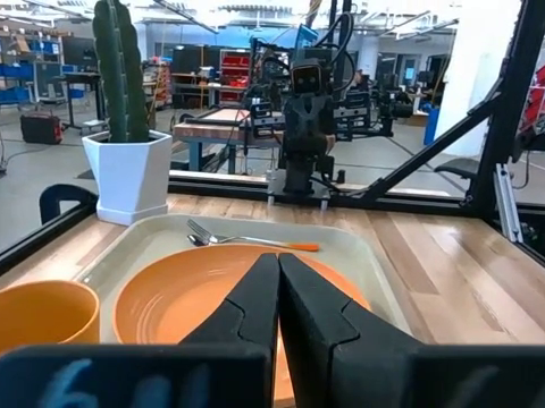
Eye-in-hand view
Q: Work out how far the spot at pixel [110, 41] is from the camera's viewpoint. [feet]
A: 1.8
Q: How far is the spot at pixel [243, 67] located from the spot at pixel [184, 48] (feet)?
A: 2.5
Q: Give the depth of the spot at pixel [25, 220] relative to the camera. [feet]
A: 8.7
